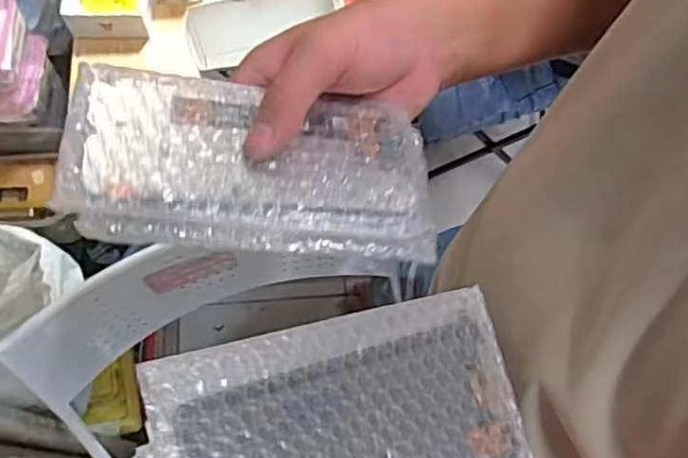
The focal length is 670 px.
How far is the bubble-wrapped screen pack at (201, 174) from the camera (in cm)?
32.7
